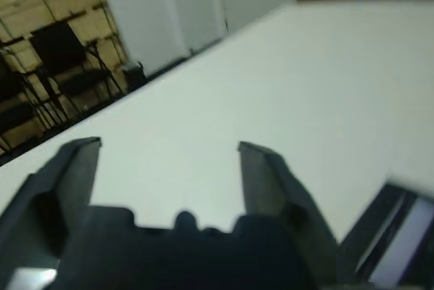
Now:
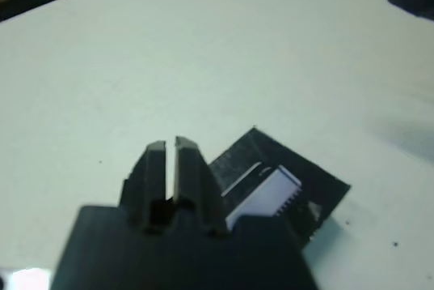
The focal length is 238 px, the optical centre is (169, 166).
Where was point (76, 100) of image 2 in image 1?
[230, 171]
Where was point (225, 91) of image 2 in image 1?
[344, 156]
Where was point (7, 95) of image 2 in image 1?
[177, 171]
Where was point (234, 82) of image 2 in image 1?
[348, 149]
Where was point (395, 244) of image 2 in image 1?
out of view
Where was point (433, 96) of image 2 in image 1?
out of view
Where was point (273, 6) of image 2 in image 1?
[352, 89]
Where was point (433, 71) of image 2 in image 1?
out of view
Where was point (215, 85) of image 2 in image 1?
[333, 152]
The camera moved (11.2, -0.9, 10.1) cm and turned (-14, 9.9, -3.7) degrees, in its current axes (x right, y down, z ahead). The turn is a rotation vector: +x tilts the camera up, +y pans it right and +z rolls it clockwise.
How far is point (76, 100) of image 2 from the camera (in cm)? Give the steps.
Same point in image 1: (230, 171)
Lens distortion: small
Without the rotation = (230, 171) rotated by (14, -9.9, 3.7) degrees = (190, 115)
Parallax in x = 190 - 76 = 114 px
Pixels from centre = 190 - 169 = 21 px
Depth = (focal length * move right - pixels from centre * move ahead) / parallax = (238 * 11.2 - 21 * 10.1) / 114 = (2665.6 - 212.1) / 114 = 2453.5 / 114 = 21.5 cm
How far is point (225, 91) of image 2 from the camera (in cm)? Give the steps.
Same point in image 1: (344, 156)
Lens distortion: small
Without the rotation = (344, 156) rotated by (14, -9.9, 3.7) degrees = (294, 110)
Parallax in x = 294 - 225 = 69 px
Pixels from centre = 294 - 169 = 125 px
Depth = (focal length * move right - pixels from centre * move ahead) / parallax = (238 * 11.2 - 125 * 10.1) / 69 = (2665.6 - 1262.5) / 69 = 1403.1 / 69 = 20.3 cm
